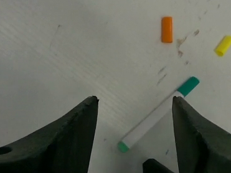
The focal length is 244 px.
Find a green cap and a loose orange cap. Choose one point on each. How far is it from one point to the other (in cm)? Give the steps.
Green cap: at (188, 86), depth ≈ 29.8 cm
Loose orange cap: at (166, 29), depth ≈ 28.6 cm
Difference in the image plane ≈ 7.4 cm
Depth difference = 29.8 - 28.6 = 1.2 cm
Straight-line distance = sqrt(difference in the image plane^2 + depth difference^2) = sqrt(7.4^2 + 1.2^2) = 7.5 cm
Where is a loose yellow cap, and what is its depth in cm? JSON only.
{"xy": [223, 45], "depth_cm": 32.4}
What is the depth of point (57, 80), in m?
0.234
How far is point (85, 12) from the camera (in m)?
0.250
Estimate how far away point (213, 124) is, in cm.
9.9
